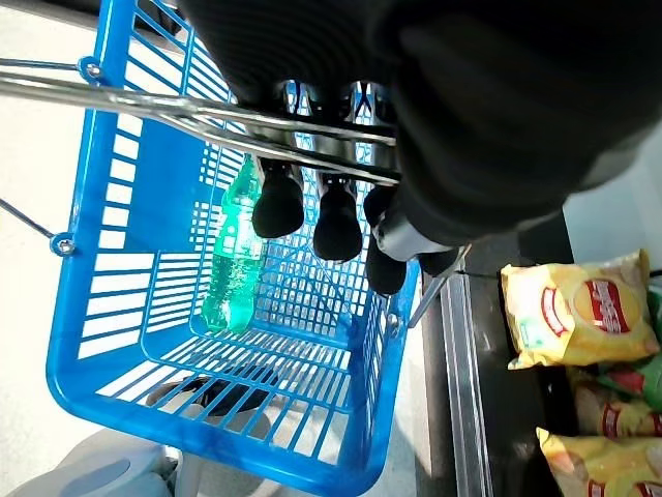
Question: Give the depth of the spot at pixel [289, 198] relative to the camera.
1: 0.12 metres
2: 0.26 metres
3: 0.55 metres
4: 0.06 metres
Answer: 1

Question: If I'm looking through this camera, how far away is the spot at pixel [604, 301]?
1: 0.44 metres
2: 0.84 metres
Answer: 1

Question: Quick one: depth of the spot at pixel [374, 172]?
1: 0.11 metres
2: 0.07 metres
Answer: 1

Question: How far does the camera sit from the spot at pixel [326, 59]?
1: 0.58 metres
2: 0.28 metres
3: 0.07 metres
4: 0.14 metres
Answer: 3

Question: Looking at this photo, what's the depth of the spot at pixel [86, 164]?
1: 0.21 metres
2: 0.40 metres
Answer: 1

